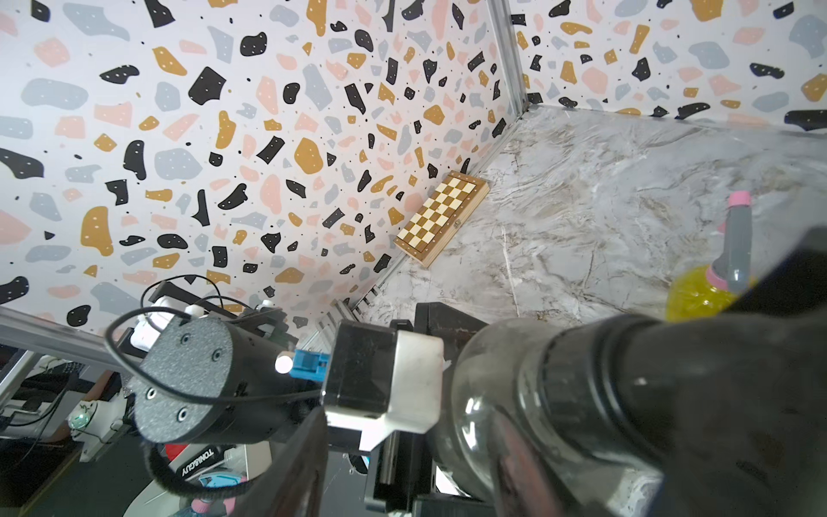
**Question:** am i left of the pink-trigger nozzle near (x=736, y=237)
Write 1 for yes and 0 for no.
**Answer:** 1

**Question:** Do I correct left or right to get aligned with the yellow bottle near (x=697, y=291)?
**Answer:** That's right.

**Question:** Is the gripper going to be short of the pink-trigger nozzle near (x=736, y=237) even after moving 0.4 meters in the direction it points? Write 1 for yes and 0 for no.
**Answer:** 0

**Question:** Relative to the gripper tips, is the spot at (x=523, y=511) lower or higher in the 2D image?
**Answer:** In the 2D image, the spot at (x=523, y=511) appears lower than the gripper tips.

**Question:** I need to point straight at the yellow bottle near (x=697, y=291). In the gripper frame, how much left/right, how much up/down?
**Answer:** It's 0.329 meters to the right and 0.092 meters down.

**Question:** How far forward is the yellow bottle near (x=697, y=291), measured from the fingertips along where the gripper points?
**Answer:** 0.219 meters from the fingertips.

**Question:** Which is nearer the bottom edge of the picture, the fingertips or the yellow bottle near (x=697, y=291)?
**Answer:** The fingertips are closer to the bottom edge than the yellow bottle near (x=697, y=291).

